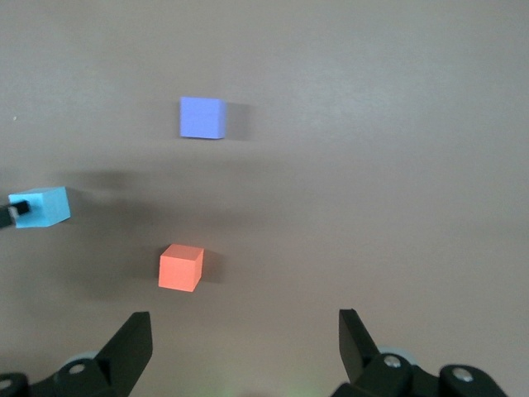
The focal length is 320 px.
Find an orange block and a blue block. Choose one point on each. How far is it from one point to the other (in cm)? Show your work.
Orange block: at (180, 260), depth ≈ 55.4 cm
Blue block: at (202, 115), depth ≈ 49.0 cm
Offset across the image ≈ 24.1 cm
Depth offset = 55.4 - 49.0 = 6.4 cm
Distance = sqrt(offset across the image^2 + depth offset^2) = sqrt(24.1^2 + 6.4^2) = 24.9 cm
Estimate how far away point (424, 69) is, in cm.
50.9
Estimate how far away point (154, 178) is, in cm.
58.4
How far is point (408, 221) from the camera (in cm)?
57.1
